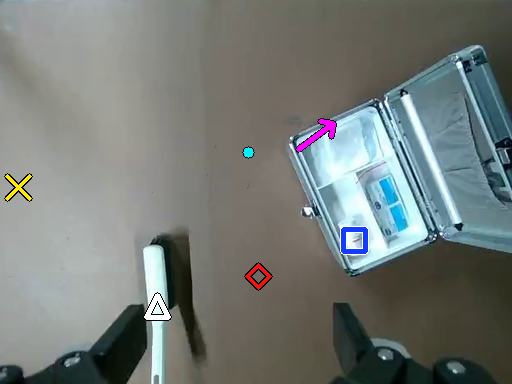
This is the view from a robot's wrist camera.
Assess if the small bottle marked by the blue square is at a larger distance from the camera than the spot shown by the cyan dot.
No.
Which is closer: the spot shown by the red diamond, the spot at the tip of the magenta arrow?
The spot at the tip of the magenta arrow.
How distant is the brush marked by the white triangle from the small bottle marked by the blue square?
About 14.7 inches.
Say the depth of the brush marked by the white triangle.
About 23.5 inches.
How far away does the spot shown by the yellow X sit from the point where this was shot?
About 25.8 inches.
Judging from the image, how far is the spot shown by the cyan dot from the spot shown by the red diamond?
About 9.8 inches.
